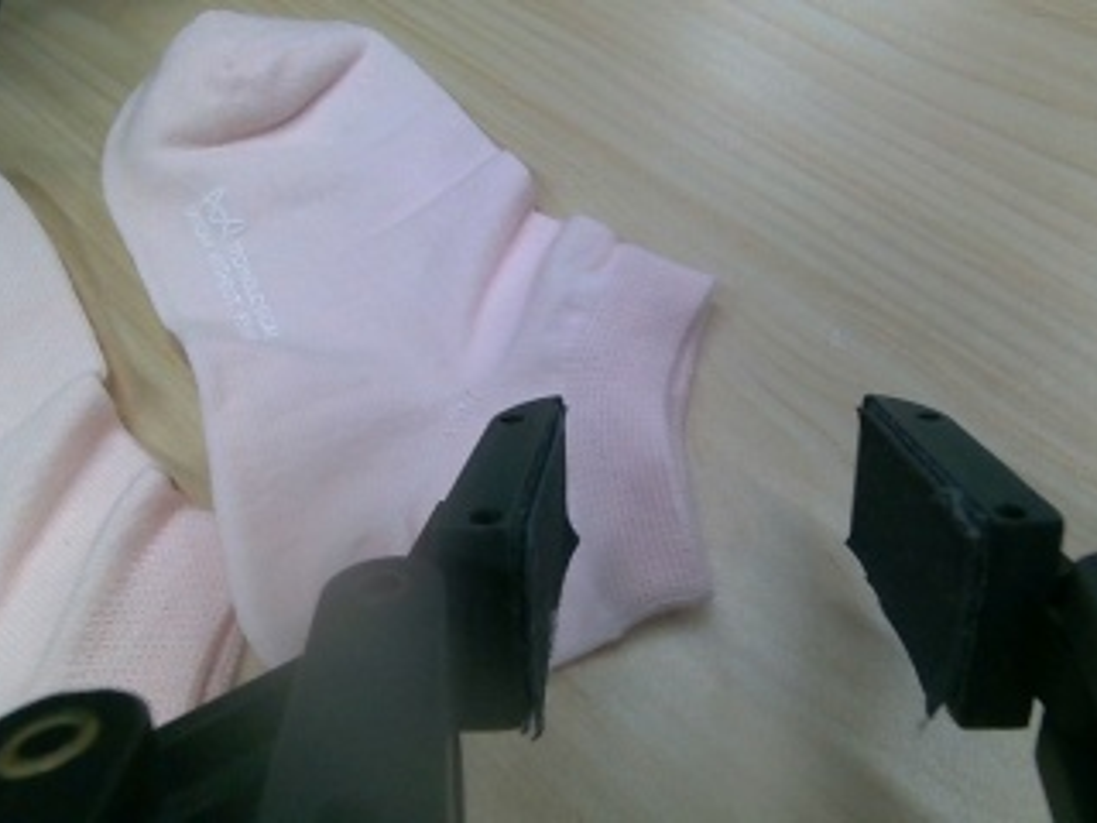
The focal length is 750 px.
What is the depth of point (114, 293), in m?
0.157
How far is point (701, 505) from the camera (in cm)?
12.8
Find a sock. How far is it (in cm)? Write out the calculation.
Location: (382, 303)
Endpoints: (179, 337), (697, 337)
Apparent size = 697 - 179 = 518 px
Physical size ≈ 10.4 cm
Distance = focal length · physical size / apparent size = 750 · 10.4 / 518 = 15.1 cm
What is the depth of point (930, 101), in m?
0.179
